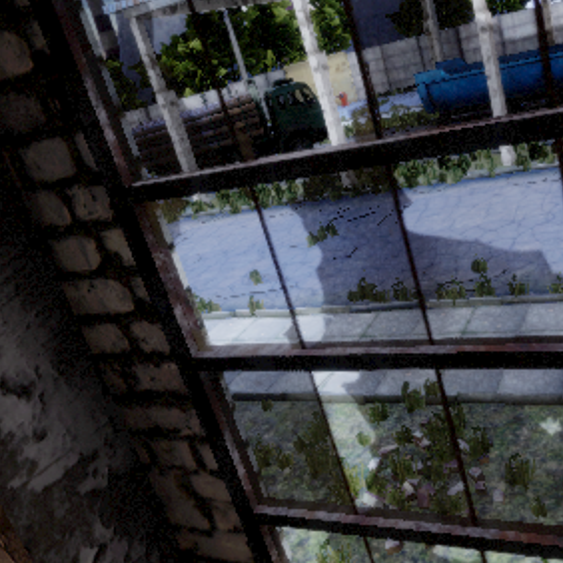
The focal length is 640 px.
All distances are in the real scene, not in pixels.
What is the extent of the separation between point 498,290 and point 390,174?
1232 centimetres

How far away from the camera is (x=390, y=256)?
15.5 meters

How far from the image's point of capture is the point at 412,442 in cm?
859

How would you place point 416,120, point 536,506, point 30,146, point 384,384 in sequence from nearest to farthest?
1. point 30,146
2. point 536,506
3. point 384,384
4. point 416,120

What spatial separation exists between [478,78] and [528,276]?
12.2m

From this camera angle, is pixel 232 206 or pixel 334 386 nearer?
pixel 334 386

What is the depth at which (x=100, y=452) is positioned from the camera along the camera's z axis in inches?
156

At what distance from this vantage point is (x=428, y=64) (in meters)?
45.5

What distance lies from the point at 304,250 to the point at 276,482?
9.82 metres

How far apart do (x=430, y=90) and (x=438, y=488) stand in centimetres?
1828

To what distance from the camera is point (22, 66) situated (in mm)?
3206

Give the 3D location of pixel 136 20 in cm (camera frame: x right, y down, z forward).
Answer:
(-526, -988, 2485)

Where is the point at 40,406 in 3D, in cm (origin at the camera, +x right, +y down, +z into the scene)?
(-123, 65, 366)

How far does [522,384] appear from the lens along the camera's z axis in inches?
350

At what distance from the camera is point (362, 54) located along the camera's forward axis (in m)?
47.9

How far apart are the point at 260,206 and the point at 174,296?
21080mm

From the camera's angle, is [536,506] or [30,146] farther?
[536,506]

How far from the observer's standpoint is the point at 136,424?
13.3ft

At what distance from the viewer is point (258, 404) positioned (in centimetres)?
1094

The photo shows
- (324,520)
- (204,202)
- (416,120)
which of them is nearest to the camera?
(324,520)

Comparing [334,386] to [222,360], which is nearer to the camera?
[222,360]

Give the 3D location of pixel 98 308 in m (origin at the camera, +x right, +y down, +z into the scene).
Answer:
(-0.97, 0.14, 3.73)

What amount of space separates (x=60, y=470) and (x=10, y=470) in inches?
11.4
